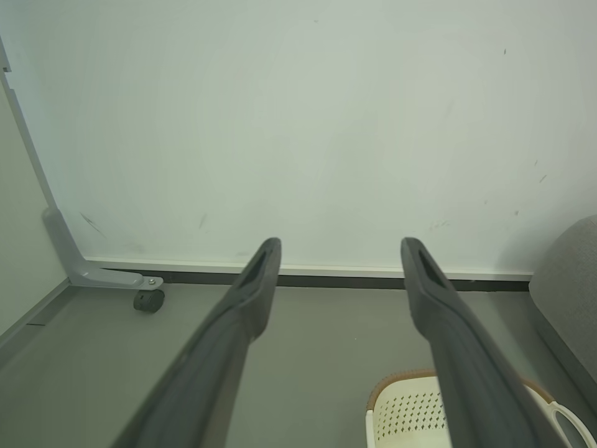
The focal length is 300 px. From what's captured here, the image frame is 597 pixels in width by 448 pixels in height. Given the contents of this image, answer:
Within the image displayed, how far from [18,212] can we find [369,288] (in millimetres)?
755

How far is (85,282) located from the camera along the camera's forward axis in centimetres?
70.2

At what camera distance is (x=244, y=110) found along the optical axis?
0.601 m

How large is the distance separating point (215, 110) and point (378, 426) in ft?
2.046

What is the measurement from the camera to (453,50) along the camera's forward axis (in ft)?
1.697

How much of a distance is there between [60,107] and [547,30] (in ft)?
3.047

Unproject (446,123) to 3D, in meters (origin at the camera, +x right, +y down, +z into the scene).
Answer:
(0.300, -0.205, 0.576)

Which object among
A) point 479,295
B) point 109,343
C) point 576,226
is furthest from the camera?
point 479,295

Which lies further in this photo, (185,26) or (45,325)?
(45,325)

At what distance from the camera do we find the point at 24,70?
23.55 inches

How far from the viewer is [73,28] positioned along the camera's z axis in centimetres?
56.0

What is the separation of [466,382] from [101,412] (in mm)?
670

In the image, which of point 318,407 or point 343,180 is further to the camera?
point 343,180

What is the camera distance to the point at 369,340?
648 mm

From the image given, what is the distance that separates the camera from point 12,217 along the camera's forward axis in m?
0.583

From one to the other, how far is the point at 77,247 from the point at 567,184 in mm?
1171

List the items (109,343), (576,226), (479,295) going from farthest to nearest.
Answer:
(479,295) → (109,343) → (576,226)

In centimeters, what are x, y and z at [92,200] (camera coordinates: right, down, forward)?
(-45.2, -5.1, 71.3)

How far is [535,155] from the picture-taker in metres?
0.586

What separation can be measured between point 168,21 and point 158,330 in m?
0.598

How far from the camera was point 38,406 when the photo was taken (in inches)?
21.22

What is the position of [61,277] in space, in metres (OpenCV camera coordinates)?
(-0.505, 0.116, 0.685)

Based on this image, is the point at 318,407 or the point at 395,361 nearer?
the point at 318,407
